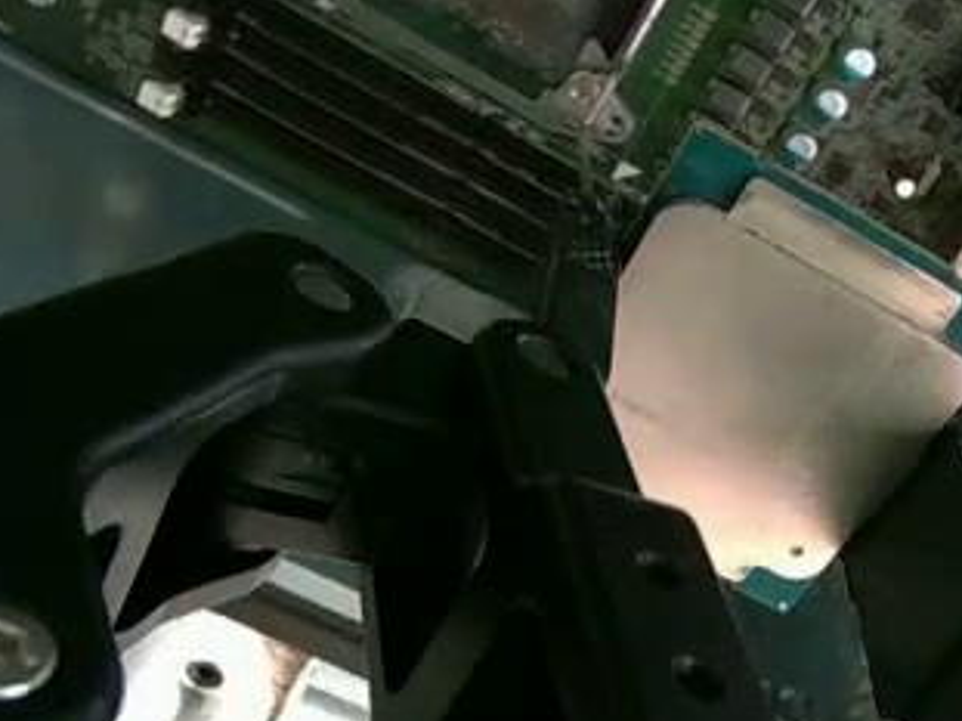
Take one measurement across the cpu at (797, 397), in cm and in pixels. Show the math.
Physical span ≈ 4.3 cm
Opposite edges: (630, 261), (902, 482)
Span in pixels = √((902 − 630)² + (482 − 261)²) = 350 px
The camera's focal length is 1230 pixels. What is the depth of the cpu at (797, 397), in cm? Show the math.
Depth = focal length × physical span / span in pixels = 1230 × 4.3 / 350 = 15.1 cm
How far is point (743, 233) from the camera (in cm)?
13.2
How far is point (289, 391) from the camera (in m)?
0.097
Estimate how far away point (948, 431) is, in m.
0.145
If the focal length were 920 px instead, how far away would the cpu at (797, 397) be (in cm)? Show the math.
Depth = focal length × physical span / span in pixels = 920 × 4.3 / 350 = 11.3 cm
